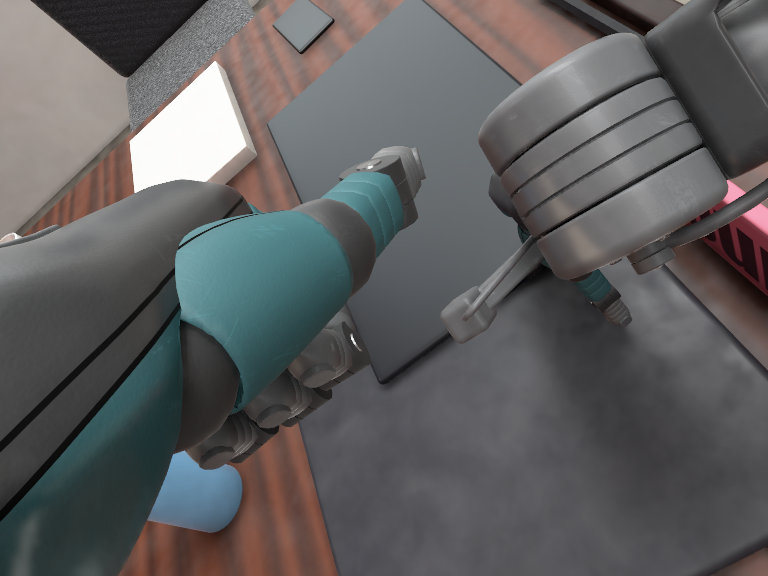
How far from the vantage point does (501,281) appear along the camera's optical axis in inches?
10.25

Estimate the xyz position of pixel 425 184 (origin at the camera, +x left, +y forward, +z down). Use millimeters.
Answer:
(-42, 591, -105)

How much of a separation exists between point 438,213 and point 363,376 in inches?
6.72

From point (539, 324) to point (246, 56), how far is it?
2.626ft

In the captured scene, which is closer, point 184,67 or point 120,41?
point 184,67

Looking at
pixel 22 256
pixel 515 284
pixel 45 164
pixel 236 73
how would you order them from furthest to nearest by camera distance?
pixel 45 164, pixel 236 73, pixel 515 284, pixel 22 256

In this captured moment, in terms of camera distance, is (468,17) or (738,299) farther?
(468,17)

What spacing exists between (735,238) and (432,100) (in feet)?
1.21

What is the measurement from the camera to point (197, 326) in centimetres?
8.7

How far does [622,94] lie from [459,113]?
0.43m

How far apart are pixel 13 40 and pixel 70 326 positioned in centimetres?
342.4

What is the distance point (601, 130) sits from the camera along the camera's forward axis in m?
0.20

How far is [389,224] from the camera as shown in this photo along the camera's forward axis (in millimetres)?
138

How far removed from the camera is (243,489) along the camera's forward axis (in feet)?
1.87

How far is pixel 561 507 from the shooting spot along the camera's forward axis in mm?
390

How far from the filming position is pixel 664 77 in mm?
221

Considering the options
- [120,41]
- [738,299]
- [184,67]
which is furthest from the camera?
[120,41]

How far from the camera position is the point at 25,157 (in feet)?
10.36

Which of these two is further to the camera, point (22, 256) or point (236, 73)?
point (236, 73)

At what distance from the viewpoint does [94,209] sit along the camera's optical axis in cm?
107.9

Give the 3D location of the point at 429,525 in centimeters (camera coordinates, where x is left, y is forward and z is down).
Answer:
(-3.4, 43.4, 17.6)

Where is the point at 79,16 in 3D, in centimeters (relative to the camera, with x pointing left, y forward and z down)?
(93.7, 179.9, -83.6)
